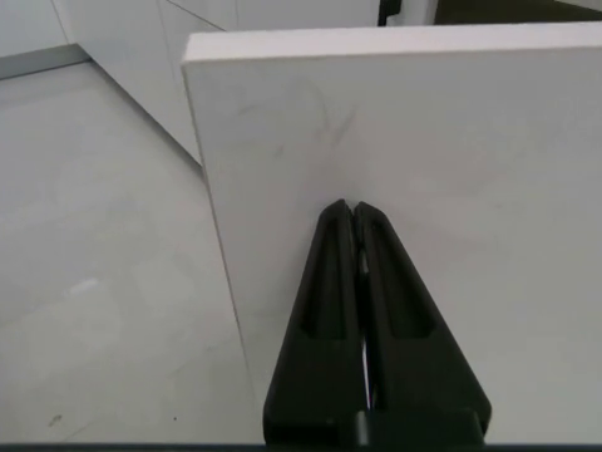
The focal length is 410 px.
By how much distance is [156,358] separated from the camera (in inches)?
33.59

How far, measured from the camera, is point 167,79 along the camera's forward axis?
1141mm

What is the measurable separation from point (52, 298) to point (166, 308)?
0.279 meters

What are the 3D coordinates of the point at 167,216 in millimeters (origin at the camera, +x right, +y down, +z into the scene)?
(-372, -26, 1171)

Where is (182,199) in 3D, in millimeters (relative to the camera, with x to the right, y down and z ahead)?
(-345, -78, 1223)

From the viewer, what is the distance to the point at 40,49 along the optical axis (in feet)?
6.154

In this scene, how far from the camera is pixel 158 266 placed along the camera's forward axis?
1.034 metres

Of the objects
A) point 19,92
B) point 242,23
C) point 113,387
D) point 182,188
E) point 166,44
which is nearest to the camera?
point 242,23

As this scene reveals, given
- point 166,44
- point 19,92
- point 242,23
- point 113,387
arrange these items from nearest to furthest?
point 242,23
point 113,387
point 166,44
point 19,92

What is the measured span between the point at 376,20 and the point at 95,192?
1098 mm

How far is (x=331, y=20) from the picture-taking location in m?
0.486

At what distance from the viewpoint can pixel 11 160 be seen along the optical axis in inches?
56.04

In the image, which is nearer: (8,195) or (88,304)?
(88,304)

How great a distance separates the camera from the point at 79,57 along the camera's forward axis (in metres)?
1.975

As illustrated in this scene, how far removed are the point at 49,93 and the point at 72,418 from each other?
1.523 m

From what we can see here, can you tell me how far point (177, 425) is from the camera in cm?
75.4

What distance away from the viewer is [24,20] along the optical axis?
1793 mm

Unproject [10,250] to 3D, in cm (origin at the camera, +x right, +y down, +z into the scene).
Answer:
(-75.4, 6.4, 110.5)

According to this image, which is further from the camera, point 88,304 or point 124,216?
point 124,216

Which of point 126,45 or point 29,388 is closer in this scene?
point 29,388

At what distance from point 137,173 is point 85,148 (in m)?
0.281

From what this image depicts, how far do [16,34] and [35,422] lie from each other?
1720mm

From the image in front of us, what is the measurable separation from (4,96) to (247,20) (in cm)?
164.8
